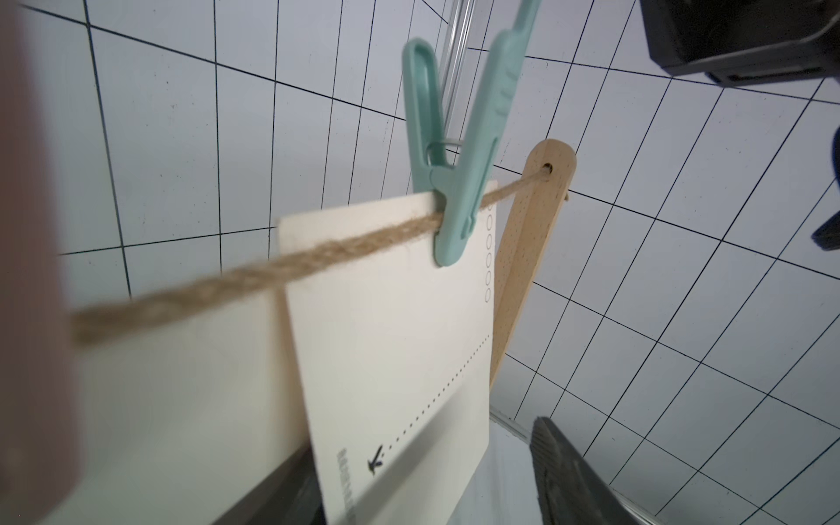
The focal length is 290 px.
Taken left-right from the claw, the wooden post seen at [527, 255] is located 6 cm right.
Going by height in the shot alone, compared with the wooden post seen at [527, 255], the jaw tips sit lower.
